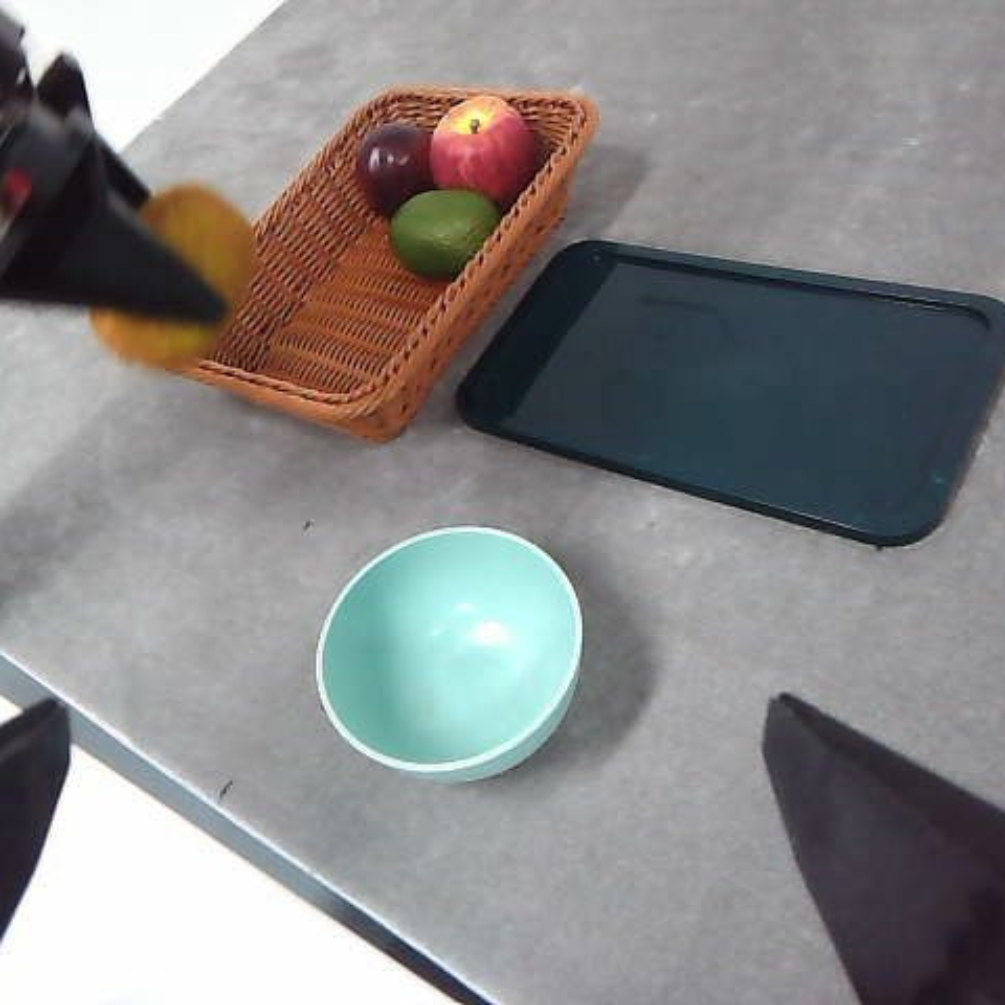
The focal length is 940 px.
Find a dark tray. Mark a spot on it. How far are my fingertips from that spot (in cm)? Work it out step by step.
Where the fingertips would meet: pixel (424, 726), depth ≈ 12.3 cm
Dark tray: pixel (740, 384), depth ≈ 51.1 cm
Forward = object depth - fingertip depth = 51.1 - 12.3 = 38.8 cm
Right of the fingertips ≈ 17.3 cm
Down from the fingertips ≈ -9.2 cm
Straight-line distance = √(forward² + right² + down²) = √(38.8² + 17.3² + (-9.2)²) = 43.5 cm
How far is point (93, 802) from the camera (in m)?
0.48
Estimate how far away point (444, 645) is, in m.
0.46
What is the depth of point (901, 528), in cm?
42.9
